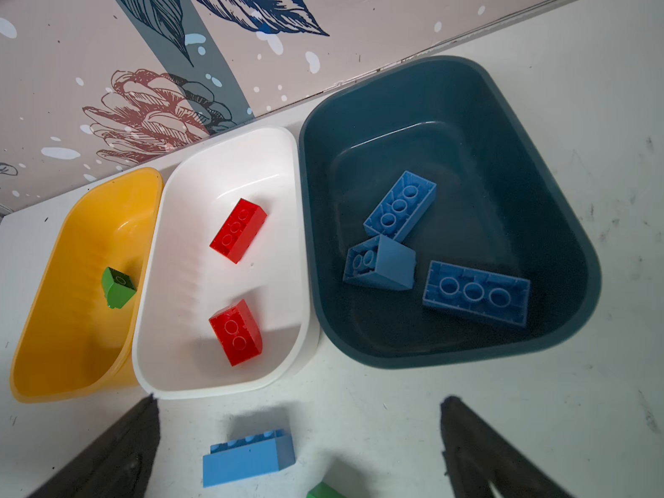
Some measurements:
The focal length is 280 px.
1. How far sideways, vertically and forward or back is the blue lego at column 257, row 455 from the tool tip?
Left 0.029 m, then down 0.132 m, then forward 0.060 m.
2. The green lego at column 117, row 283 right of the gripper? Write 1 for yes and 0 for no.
0
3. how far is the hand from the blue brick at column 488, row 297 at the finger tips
0.174 m.
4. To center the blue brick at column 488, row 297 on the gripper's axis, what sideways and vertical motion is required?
Right 0.136 m, then down 0.033 m.
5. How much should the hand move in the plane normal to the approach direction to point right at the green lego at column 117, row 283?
Left 0.215 m, then down 0.099 m.
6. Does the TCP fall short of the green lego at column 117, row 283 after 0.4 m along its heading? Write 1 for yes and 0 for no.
0
